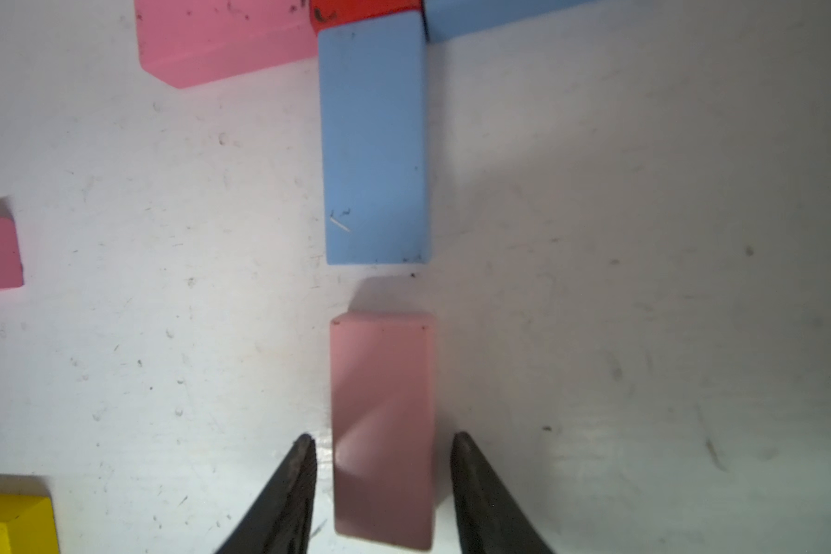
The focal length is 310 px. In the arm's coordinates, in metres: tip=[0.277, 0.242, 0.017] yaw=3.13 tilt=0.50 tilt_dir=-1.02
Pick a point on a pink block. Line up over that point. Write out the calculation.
Pink block: pixel (381, 499)
Going straight down, the gripper lands at: (385, 450)
Offset right in the image ≈ 0.003 m
Offset up in the image ≈ -0.004 m
Image right, in the arm's axes = (cos(yaw), sin(yaw)) = (cos(3.13), sin(3.13)) = (-1.000, 0.012)
Image up, in the arm's axes = (-sin(yaw), cos(yaw)) = (-0.012, -1.000)
Move = offset right × image right + offset up × image up = 0.003 × (-1.000, 0.012) + (-0.004) × (-0.012, -1.000) = (-0.003, 0.004) m
New position = tip + move = (0.277, 0.242) + (-0.003, 0.004) = (0.274, 0.246) m
Distance to move = √((-0.003)² + 0.004²) = 0.005 m
Lined up before the move (within 0.02 m)? 0.005 < 0.02, so yes
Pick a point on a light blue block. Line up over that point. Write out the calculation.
Light blue block: pixel (372, 54)
Going straight down, the gripper lands at: (385, 450)
Offset right in the image ≈ -0.002 m
Offset up in the image ≈ 0.105 m
Image right, in the arm's axes = (cos(yaw), sin(yaw)) = (cos(3.13), sin(3.13)) = (-1.000, 0.012)
Image up, in the arm's axes = (-sin(yaw), cos(yaw)) = (-0.012, -1.000)
Move = offset right × image right + offset up × image up = -0.002 × (-1.000, 0.012) + 0.105 × (-0.012, -1.000) = (0.001, -0.105) m
New position = tip + move = (0.277, 0.242) + (0.001, -0.105) = (0.278, 0.137) m
Distance to move = √(0.001² + (-0.105)²) = 0.105 m
Lined up before the move (within 0.02 m)? 0.105 ≥ 0.02, so no
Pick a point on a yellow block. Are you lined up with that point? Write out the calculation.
Yellow block: pixel (22, 535)
Going straight down, the gripper lands at: (385, 450)
Offset right in the image ≈ -0.156 m
Offset up in the image ≈ -0.057 m
Image right, in the arm's axes = (cos(yaw), sin(yaw)) = (cos(3.13), sin(3.13)) = (-1.000, 0.012)
Image up, in the arm's axes = (-sin(yaw), cos(yaw)) = (-0.012, -1.000)
Move = offset right × image right + offset up × image up = -0.156 × (-1.000, 0.012) + (-0.057) × (-0.012, -1.000) = (0.157, 0.055) m
New position = tip + move = (0.277, 0.242) + (0.157, 0.055) = (0.434, 0.297) m
Distance to move = √(0.157² + 0.055²) = 0.166 m
Lined up (within 0.02 m)? 0.166 ≥ 0.02, so no
